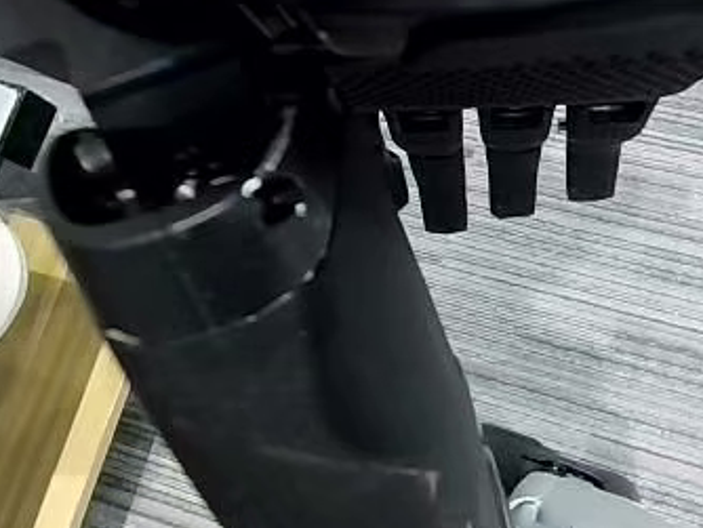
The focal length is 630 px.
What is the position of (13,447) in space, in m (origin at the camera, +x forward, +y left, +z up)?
(0.582, 0.279, -0.153)

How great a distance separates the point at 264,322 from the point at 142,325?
0.040 feet

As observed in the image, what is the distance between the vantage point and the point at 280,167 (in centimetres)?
6.4

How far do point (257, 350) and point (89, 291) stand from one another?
0.018m

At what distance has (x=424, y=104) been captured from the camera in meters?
0.073

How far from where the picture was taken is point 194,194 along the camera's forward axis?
0.065 m

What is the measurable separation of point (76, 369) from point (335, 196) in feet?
1.858

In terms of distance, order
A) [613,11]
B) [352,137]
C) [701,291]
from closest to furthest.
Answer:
[613,11]
[352,137]
[701,291]

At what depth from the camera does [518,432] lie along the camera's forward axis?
1.851 feet

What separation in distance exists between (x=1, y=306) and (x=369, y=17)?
0.382m

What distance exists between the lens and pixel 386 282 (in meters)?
0.079

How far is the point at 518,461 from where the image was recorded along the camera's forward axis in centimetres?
55.9

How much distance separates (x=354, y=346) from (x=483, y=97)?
0.105 ft

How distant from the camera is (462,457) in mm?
92

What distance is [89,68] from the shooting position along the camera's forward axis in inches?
2.53

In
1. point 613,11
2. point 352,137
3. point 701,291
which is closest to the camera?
point 613,11

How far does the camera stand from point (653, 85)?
6.6 centimetres

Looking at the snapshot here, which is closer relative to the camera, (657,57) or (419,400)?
(657,57)

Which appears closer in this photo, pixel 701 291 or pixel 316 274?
pixel 316 274

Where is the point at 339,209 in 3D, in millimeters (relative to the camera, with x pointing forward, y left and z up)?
(72, 1, 6)

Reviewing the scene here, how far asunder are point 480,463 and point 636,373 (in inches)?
20.04

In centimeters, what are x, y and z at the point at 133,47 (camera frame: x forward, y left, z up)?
(6.2, 2.0, 2.0)

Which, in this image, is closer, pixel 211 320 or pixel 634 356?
pixel 211 320
